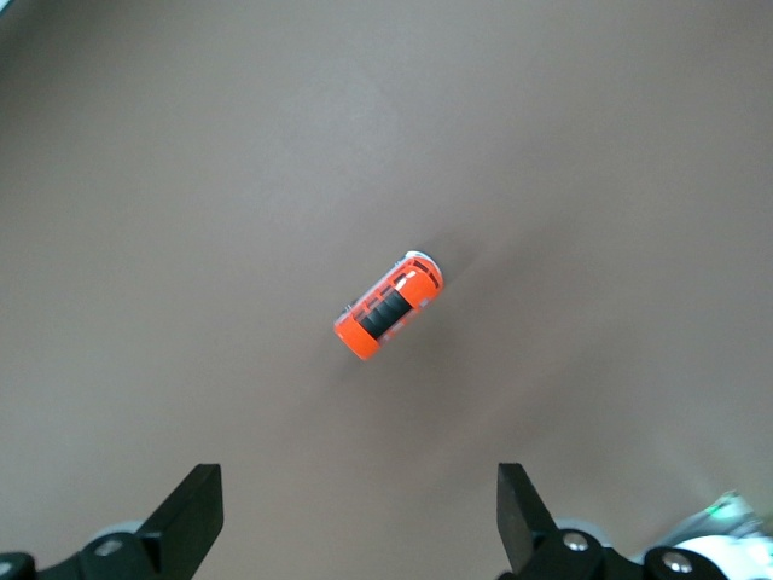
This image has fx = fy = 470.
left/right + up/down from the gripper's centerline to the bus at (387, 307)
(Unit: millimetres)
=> Shift 7 mm right and 24 mm up.
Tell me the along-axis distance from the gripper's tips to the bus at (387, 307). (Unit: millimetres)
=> Something like 298 mm.
